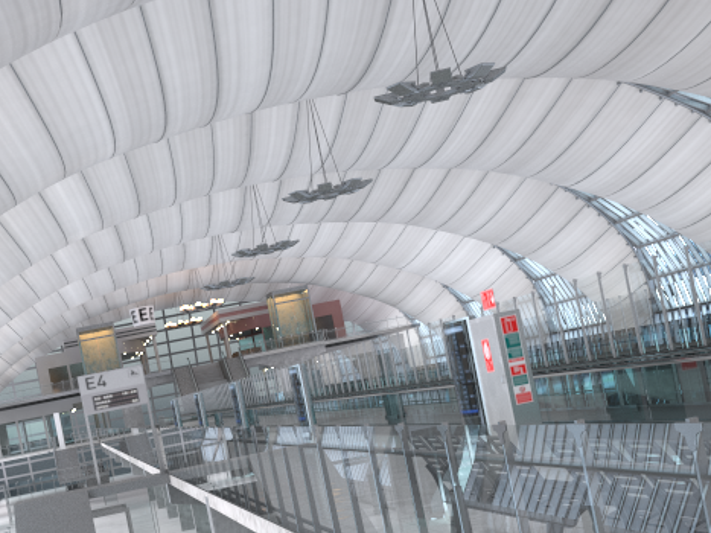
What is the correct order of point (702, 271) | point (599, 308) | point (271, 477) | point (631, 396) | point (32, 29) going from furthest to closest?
1. point (32, 29)
2. point (599, 308)
3. point (702, 271)
4. point (631, 396)
5. point (271, 477)

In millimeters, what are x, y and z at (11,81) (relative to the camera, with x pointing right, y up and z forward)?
(-10575, 5707, 41287)

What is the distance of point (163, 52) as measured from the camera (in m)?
43.4

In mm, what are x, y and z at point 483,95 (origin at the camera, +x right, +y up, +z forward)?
(5817, 7854, 64514)

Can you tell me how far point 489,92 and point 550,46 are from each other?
46.2 ft

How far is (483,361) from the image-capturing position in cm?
1777

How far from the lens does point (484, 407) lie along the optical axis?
60.8ft

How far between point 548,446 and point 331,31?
135 feet

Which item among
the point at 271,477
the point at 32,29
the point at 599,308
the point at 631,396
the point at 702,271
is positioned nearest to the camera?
the point at 271,477

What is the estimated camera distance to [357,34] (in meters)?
46.5

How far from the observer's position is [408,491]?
27.1 ft

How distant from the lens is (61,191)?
60.7 m

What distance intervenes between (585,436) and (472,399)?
13.4 m

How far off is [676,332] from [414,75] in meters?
34.1

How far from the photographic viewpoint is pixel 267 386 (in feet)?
181

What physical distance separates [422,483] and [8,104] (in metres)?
36.4

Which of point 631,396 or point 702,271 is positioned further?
point 702,271

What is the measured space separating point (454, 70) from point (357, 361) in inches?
683

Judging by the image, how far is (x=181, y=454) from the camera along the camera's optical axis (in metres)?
25.2

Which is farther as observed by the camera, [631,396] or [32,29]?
[32,29]

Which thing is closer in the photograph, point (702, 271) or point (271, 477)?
point (271, 477)

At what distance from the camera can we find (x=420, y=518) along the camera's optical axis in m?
8.10

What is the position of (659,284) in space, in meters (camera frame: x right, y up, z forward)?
(4.10, -0.26, 18.95)
